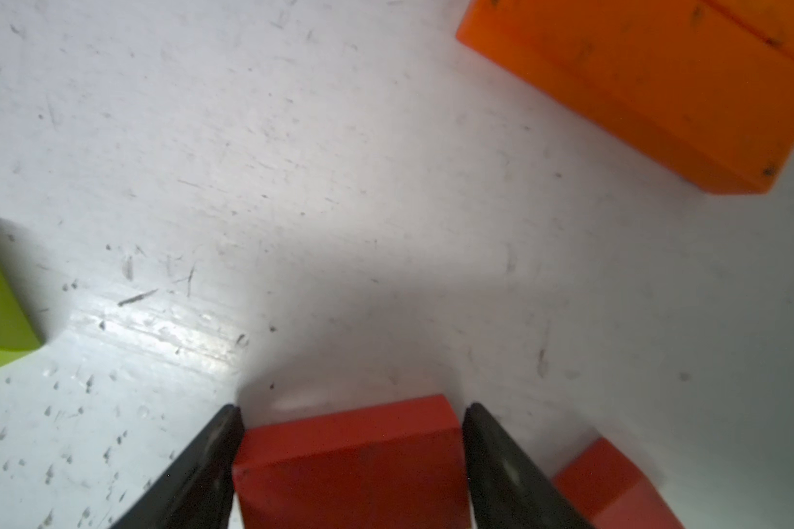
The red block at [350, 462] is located 0.014 m from the end effector's fingertips.
